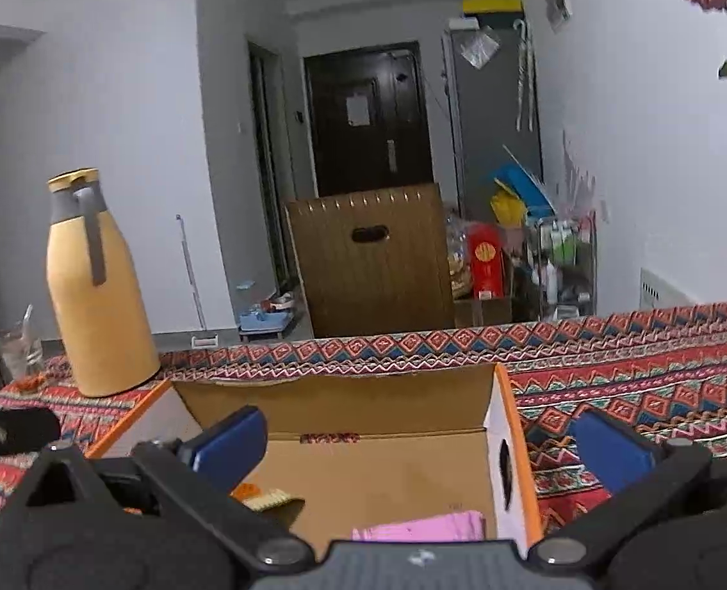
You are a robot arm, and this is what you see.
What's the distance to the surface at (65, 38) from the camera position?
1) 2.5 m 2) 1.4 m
1
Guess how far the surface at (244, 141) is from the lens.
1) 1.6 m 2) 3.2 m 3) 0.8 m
2
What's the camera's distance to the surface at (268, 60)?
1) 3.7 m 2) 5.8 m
1
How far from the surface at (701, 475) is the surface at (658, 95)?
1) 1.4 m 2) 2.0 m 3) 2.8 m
1
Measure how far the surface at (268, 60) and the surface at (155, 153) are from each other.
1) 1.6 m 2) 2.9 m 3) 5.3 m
1
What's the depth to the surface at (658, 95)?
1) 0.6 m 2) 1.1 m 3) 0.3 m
2
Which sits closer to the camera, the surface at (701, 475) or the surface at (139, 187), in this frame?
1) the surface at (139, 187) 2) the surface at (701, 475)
2
